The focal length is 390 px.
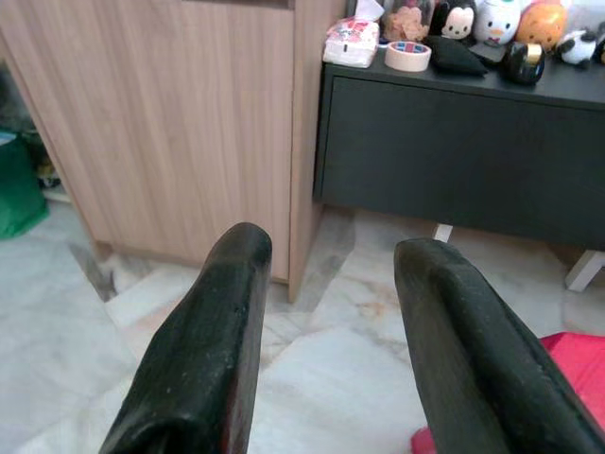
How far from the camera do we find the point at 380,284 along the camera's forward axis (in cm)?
108.8

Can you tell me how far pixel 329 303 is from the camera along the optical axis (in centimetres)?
102.6

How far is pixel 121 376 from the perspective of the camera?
2.758 feet

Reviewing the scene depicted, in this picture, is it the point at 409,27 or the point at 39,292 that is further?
the point at 39,292

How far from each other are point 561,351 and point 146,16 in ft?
2.480

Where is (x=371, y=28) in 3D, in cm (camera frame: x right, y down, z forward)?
(13.0, -39.9, 77.0)

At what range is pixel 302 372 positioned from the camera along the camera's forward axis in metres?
0.871

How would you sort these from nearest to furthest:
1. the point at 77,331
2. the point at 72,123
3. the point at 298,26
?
the point at 298,26, the point at 72,123, the point at 77,331

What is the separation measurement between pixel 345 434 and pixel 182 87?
74.3cm

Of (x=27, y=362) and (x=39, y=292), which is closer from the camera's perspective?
(x=27, y=362)

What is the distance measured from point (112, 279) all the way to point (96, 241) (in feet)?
0.366

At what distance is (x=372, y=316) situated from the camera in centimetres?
99.9

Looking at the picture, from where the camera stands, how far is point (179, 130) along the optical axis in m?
0.741

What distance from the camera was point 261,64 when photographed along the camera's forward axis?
624 mm

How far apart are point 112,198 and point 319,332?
0.594 m

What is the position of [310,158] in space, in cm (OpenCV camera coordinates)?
(0.9, -15.0, 85.2)

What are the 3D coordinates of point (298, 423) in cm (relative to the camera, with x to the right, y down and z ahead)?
(-1.7, 40.7, 78.5)

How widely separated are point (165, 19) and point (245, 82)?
15.5 cm

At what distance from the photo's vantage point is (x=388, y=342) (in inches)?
37.11

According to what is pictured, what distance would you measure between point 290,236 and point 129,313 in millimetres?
467

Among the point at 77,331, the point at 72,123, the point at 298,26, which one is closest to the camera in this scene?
the point at 298,26

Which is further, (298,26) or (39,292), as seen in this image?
(39,292)

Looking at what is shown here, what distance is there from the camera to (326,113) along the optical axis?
83.4 centimetres
